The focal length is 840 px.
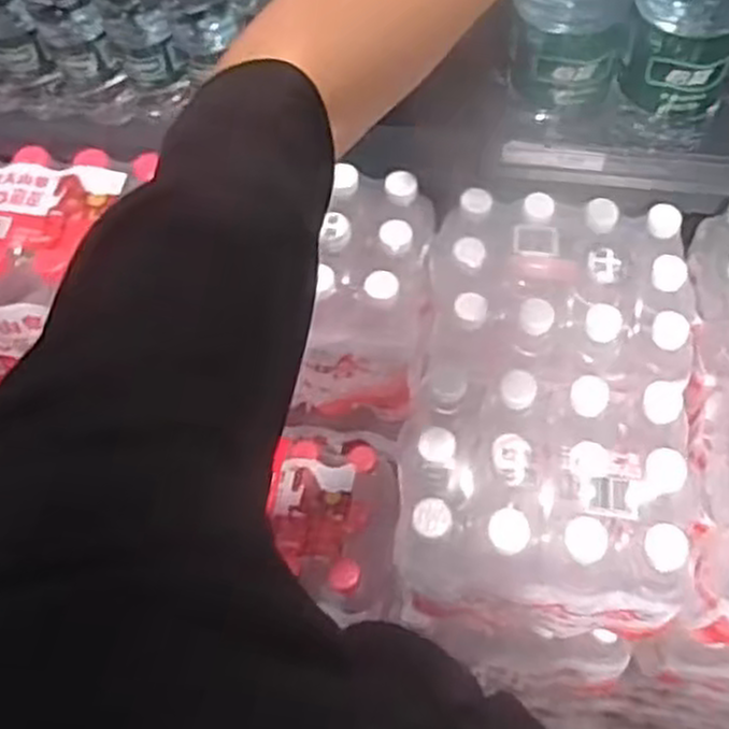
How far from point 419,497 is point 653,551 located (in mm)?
186

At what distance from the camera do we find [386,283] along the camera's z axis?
0.768m

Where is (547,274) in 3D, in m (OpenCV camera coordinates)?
(0.172, -0.085, 0.761)

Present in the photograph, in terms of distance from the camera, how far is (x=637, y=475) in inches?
26.08

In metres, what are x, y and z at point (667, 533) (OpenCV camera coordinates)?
(0.235, 0.126, 0.650)

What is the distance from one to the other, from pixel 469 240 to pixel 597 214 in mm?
128

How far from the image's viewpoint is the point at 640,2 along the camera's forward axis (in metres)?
0.655

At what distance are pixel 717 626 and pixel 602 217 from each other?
375 millimetres

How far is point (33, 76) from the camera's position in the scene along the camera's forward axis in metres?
0.830

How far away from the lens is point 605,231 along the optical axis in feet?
2.576

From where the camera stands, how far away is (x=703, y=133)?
79.2cm

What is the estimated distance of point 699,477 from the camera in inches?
29.34

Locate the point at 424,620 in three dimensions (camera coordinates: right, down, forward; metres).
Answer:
(0.063, 0.239, 0.856)

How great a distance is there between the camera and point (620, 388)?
75.9 cm

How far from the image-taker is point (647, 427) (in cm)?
71.2
